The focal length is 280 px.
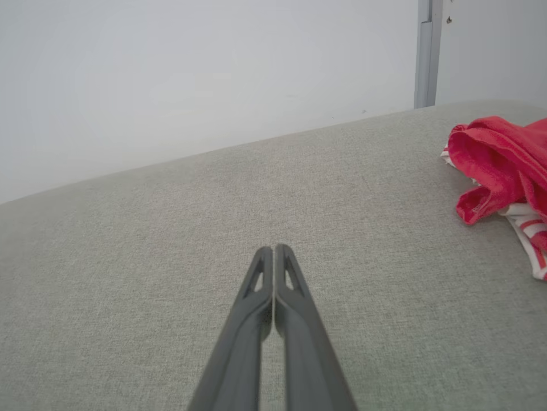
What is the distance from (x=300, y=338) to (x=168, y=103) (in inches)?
24.73

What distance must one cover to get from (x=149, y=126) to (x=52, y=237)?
347mm

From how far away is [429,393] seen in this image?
0.146m

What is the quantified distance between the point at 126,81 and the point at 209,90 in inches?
6.82

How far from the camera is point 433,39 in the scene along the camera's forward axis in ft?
1.779

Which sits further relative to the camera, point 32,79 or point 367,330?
point 32,79

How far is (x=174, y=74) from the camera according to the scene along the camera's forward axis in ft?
1.843

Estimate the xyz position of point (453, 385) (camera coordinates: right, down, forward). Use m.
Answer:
(0.095, 0.095, 0.146)

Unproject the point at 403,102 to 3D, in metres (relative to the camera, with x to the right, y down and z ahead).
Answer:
(0.279, -0.220, 0.602)

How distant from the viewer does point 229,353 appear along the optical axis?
0.063 meters

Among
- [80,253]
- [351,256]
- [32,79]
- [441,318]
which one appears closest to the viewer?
[441,318]

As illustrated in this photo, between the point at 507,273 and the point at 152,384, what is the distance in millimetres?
243

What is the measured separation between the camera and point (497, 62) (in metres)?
0.577

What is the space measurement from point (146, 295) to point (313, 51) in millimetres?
520

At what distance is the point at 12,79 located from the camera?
1.803 ft

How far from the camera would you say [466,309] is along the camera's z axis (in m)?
0.169

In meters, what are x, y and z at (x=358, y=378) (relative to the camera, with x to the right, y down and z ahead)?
(0.048, 0.098, 0.159)

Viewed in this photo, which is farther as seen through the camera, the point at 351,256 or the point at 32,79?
the point at 32,79

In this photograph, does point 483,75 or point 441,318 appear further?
point 483,75

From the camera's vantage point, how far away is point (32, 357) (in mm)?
218

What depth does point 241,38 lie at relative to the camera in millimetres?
529

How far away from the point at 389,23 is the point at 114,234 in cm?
58.4

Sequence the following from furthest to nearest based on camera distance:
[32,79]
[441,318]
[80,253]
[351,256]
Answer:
[32,79], [80,253], [351,256], [441,318]
